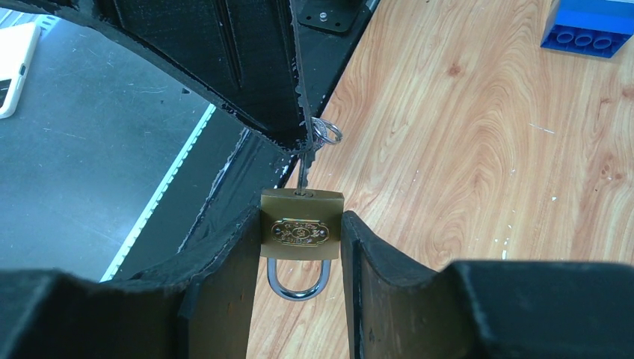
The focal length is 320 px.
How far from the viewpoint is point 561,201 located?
0.931ft

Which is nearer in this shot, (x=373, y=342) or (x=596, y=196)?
(x=373, y=342)

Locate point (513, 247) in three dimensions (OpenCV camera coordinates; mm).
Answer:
(174, 61, 277)

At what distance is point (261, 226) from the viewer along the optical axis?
0.139 m

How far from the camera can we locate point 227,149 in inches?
14.21

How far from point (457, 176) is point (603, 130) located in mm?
141

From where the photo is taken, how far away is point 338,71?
377 millimetres

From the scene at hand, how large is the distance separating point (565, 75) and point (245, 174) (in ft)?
1.140

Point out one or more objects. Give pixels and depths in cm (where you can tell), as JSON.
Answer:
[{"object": "small wire ring", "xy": [327, 133]}, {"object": "brass padlock", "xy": [301, 223], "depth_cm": 12.3}, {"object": "key", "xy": [301, 170]}]

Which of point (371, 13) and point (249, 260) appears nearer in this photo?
point (249, 260)

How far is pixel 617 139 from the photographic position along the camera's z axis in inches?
11.56

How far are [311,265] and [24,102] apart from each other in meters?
0.568

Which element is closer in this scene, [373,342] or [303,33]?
[373,342]

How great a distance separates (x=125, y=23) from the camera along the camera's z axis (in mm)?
100

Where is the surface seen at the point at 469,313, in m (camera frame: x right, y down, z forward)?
(0.015, 0.014, 0.032)

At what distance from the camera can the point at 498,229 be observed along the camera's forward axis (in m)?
0.284

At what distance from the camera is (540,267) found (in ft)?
0.111

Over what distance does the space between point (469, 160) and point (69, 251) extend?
0.437 metres
